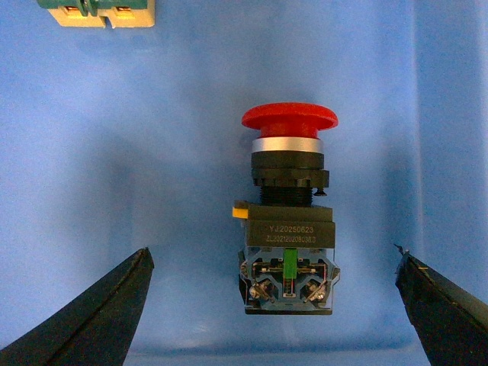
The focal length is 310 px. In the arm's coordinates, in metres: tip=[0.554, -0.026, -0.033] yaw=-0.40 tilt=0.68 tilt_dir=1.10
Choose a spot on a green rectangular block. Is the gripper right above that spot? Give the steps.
Green rectangular block: at (96, 11)
Going straight down, the gripper lands at: (270, 251)
Error right in the image ≈ -0.072 m
Error up in the image ≈ 0.096 m
Image right, in the arm's axes = (cos(yaw), sin(yaw)) = (cos(-0.40), sin(-0.40)) = (0.921, -0.389)
Image up, in the arm's axes = (-sin(yaw), cos(yaw)) = (0.389, 0.921)
Move = error right × image right + error up × image up = -0.072 × (0.921, -0.389) + 0.096 × (0.389, 0.921) = (-0.029, 0.116) m
Target = tip + move = (0.554, -0.026) + (-0.029, 0.116) = (0.525, 0.090) m
Length of the move = √((-0.029)² + 0.116²) = 0.120 m
Lined up (within 0.02 m)? 0.120 ≥ 0.02, so no
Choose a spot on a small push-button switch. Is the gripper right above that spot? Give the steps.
Small push-button switch: at (290, 229)
Going straight down, the gripper lands at: (270, 251)
Error right in the image ≈ 0.005 m
Error up in the image ≈ 0.008 m
Image right, in the arm's axes = (cos(yaw), sin(yaw)) = (cos(-0.40), sin(-0.40)) = (0.921, -0.389)
Image up, in the arm's axes = (-sin(yaw), cos(yaw)) = (0.389, 0.921)
Move = error right × image right + error up × image up = 0.005 × (0.921, -0.389) + 0.008 × (0.389, 0.921) = (0.008, 0.005) m
Target = tip + move = (0.554, -0.026) + (0.008, 0.005) = (0.562, -0.021) m
Length of the move = √(0.008² + 0.005²) = 0.009 m
Lined up (within 0.02 m)? 0.009 < 0.02, so yes
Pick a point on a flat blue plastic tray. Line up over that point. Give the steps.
Flat blue plastic tray: at (115, 168)
Going straight down, the gripper lands at: (270, 251)
Error right in the image ≈ -0.065 m
Error up in the image ≈ 0.033 m
Image right, in the arm's axes = (cos(yaw), sin(yaw)) = (cos(-0.40), sin(-0.40)) = (0.921, -0.389)
Image up, in the arm's axes = (-sin(yaw), cos(yaw)) = (0.389, 0.921)
Move = error right × image right + error up × image up = -0.065 × (0.921, -0.389) + 0.033 × (0.389, 0.921) = (-0.047, 0.056) m
Target = tip + move = (0.554, -0.026) + (-0.047, 0.056) = (0.507, 0.030) m
Length of the move = √((-0.047)² + 0.056²) = 0.073 m
Lined up to begin with (within 0.02 m)? 0.073 ≥ 0.02, so no
